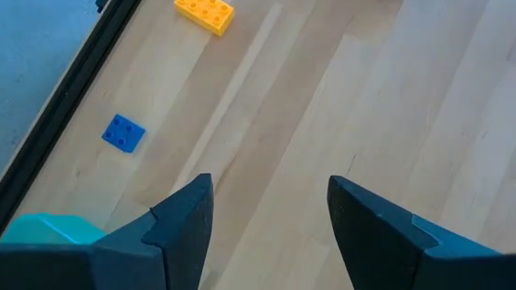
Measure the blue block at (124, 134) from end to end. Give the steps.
True size ≈ 3.5 cm
Edge pixels: (109, 125), (137, 142)
Apparent size = √((137 - 109)² + (142 - 125)²) = 33 px
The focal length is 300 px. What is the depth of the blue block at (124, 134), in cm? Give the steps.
Depth = focal length × true size / apparent size = 300 × 3.5 / 33 = 31.8 cm
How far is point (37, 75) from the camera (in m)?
1.223
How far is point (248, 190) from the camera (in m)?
0.337
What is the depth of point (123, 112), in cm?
35.2
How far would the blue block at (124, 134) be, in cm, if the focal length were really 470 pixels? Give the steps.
Depth = focal length × true size / apparent size = 470 × 3.5 / 33 = 49.8 cm
